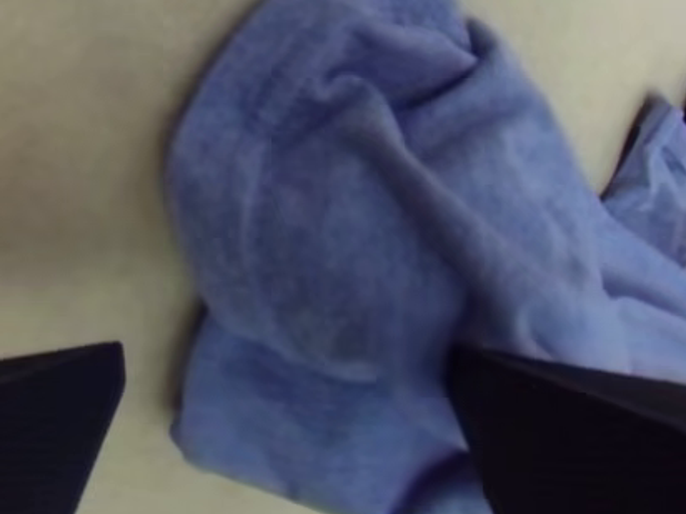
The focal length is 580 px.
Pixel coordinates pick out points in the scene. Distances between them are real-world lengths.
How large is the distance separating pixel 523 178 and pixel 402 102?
1.37 inches

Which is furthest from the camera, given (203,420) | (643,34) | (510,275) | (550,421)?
(643,34)

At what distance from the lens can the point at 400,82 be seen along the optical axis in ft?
0.436

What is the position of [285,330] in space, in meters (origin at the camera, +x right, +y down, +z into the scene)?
(-0.012, 0.016, 0.126)

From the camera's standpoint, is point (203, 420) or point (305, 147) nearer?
point (305, 147)

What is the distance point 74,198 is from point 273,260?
0.050 meters

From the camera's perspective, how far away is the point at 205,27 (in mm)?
123

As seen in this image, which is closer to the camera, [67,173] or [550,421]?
[550,421]

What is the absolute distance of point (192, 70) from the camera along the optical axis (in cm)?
12.5

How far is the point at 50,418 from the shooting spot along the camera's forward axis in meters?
0.077

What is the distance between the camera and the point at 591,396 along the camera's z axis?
0.229 ft

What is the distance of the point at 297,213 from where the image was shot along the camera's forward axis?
12.1cm

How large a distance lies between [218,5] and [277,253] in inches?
2.33

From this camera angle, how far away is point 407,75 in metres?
0.133

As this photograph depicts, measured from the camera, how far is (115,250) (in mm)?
138

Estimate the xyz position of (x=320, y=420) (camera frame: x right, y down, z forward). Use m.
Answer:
(-0.005, 0.043, 0.146)

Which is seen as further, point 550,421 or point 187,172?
point 187,172

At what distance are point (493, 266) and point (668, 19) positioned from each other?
238 mm

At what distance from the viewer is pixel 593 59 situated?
8.83 inches

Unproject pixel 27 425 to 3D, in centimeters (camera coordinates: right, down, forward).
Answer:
(-4.4, 2.5, 7.0)

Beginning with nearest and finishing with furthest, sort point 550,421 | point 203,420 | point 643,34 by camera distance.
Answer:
point 550,421, point 203,420, point 643,34

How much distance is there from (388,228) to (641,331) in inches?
3.31

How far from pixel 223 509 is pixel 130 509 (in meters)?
0.045
